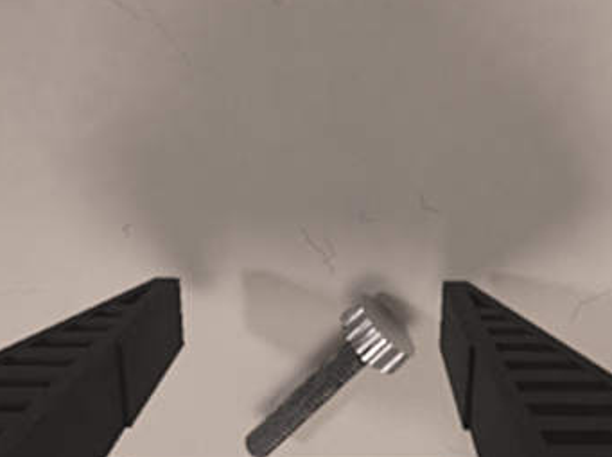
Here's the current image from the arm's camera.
1. I need to point straight at the spot at pixel (442, 212). How much left/right, how much up/down (meters)? A rough figure will do. Reply in plain English.
0.03 m right and 0.02 m up in the gripper's own frame.
2. lateral offset of the spot at pixel (474, 25) from the gripper fingers (meters)? A rough figure will do. Tell me briefly.
For the spot at pixel (474, 25): 0.04 m right.
3. Guess how far the bolt is from the lens. Use meters. A rough figure will do. Tell me briefly.
Maybe 0.12 m.
4. Please say if the bolt is on the left or right of the tool. Tell me briefly.
Confirmed: right.
